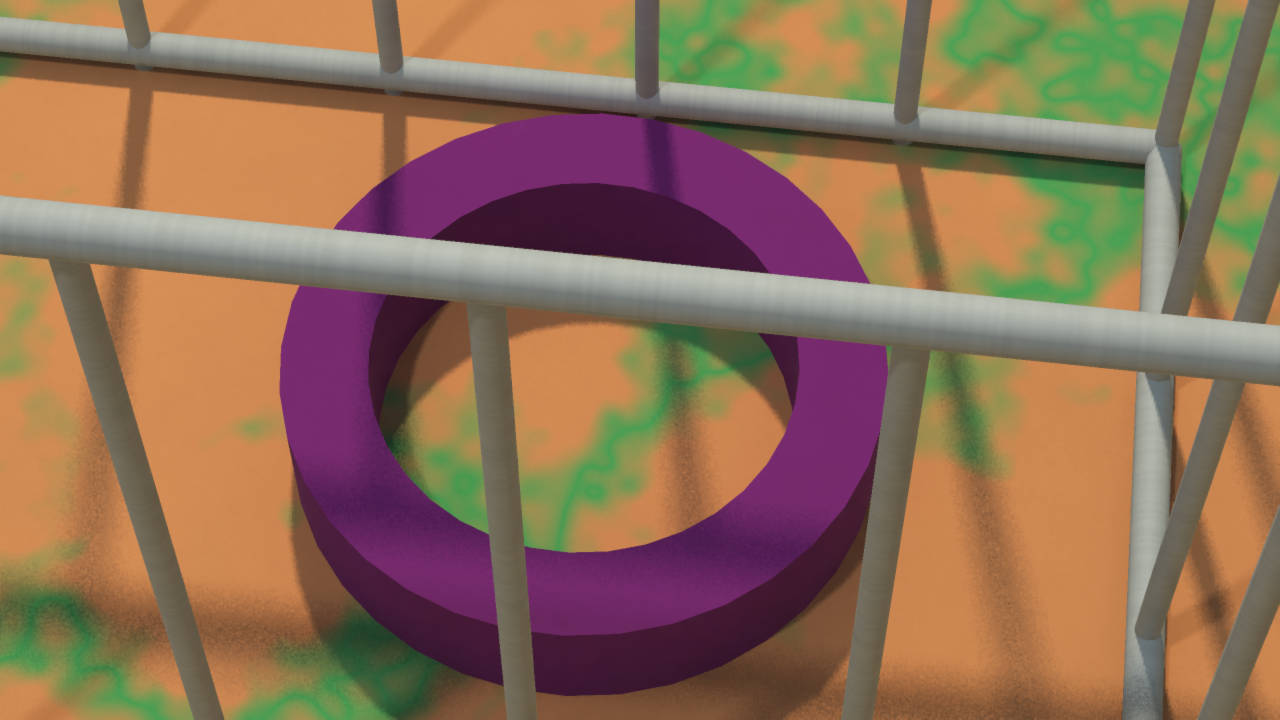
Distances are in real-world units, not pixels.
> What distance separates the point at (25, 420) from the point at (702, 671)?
around 13.4 centimetres
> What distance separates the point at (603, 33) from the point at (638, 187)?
around 5.9 centimetres
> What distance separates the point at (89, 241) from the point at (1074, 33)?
around 29.3 centimetres
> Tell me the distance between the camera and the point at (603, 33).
around 58.9 centimetres
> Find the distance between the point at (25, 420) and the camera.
around 54.4 centimetres
